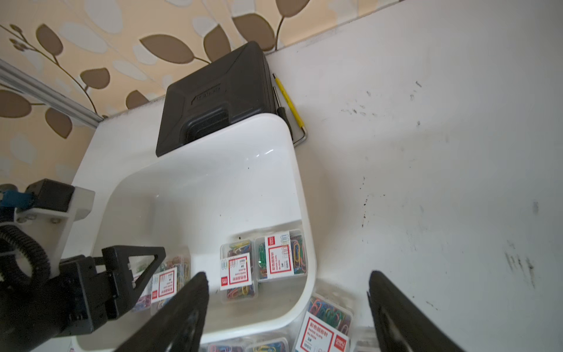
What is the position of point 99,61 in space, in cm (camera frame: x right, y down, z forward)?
(-47.9, -26.9, 50.7)

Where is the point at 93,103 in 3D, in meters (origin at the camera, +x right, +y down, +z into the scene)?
(-0.607, -0.206, 0.621)

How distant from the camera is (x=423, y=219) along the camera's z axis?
23.0cm

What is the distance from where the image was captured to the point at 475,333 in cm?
18.1

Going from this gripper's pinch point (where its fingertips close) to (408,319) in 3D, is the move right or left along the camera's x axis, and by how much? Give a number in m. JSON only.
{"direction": "right", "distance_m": 0.042}

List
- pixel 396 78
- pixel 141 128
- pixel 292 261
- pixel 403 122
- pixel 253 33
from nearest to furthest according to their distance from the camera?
1. pixel 292 261
2. pixel 403 122
3. pixel 396 78
4. pixel 253 33
5. pixel 141 128

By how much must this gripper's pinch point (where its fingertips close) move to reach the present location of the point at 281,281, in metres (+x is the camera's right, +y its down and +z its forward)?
(-0.005, 0.080, 0.160)

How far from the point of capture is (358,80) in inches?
13.47

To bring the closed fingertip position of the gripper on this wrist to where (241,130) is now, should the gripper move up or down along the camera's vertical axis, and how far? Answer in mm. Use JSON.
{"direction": "up", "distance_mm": 112}

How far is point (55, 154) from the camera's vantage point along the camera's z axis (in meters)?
0.614

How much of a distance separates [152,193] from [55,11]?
0.421 m

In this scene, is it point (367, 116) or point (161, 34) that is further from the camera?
point (161, 34)

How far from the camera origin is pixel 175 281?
291mm

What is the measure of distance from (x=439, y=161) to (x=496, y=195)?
0.062 m

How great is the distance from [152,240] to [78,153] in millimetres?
552

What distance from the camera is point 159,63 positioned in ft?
1.682

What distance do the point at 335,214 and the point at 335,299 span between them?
94 millimetres

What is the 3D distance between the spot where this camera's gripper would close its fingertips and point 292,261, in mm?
150

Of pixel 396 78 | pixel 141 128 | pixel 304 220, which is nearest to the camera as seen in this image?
pixel 304 220

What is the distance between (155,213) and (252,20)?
430 mm

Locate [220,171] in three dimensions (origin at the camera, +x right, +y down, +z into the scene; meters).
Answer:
(-0.120, -0.003, 0.365)

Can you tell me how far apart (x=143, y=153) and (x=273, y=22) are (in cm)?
42.6

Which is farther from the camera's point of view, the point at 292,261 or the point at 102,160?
the point at 102,160

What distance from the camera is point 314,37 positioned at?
1.406 ft

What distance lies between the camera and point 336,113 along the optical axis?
13.07 inches

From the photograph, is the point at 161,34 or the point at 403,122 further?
the point at 161,34

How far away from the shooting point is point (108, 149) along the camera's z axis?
0.565 metres
